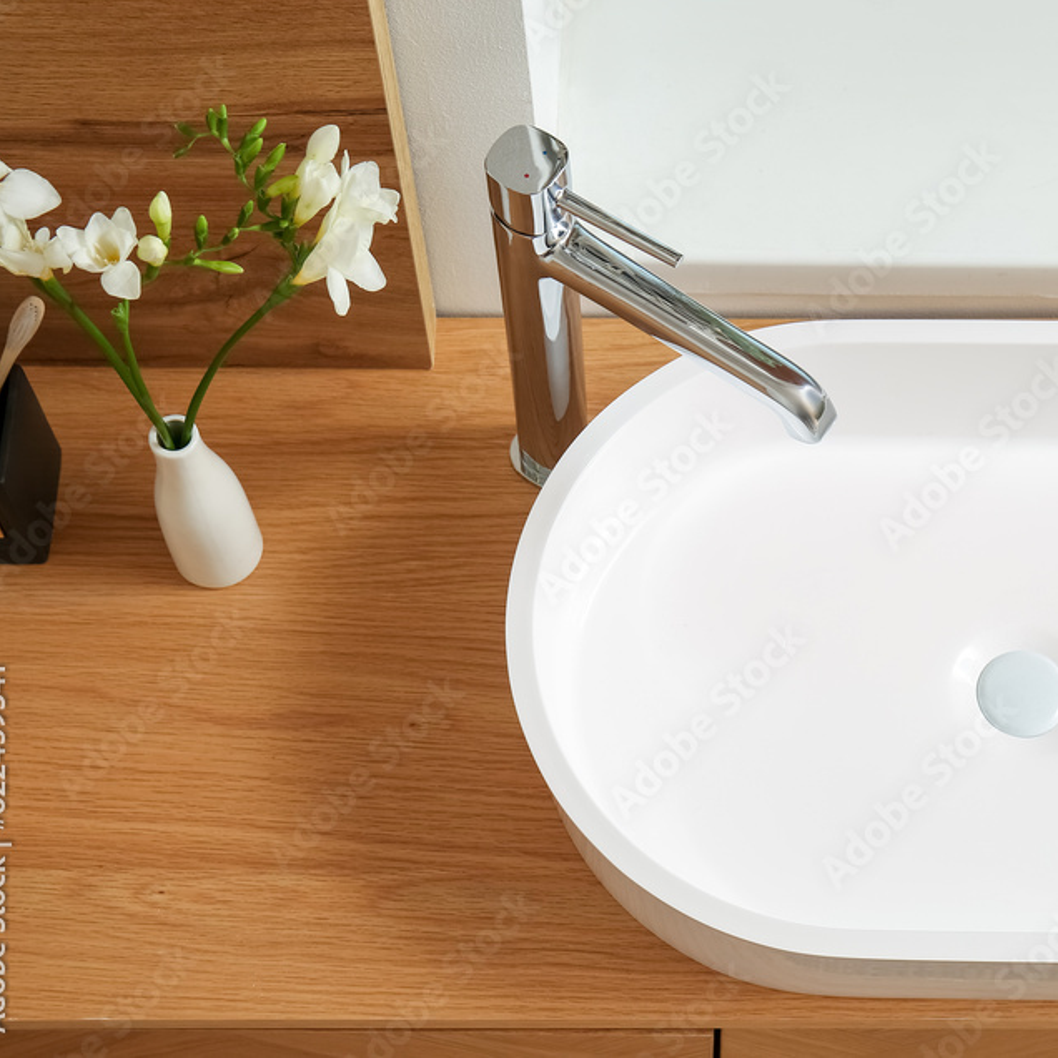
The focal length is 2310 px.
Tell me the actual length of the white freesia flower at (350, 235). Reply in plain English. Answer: The real-world length of the white freesia flower at (350, 235) comes to approximately 70 millimetres.
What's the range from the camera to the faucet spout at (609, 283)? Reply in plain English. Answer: Relative to the camera, the faucet spout at (609, 283) sits at a depth of 1086 millimetres.
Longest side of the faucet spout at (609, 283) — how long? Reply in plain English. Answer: The maximum extent of the faucet spout at (609, 283) is roughly 191 millimetres.
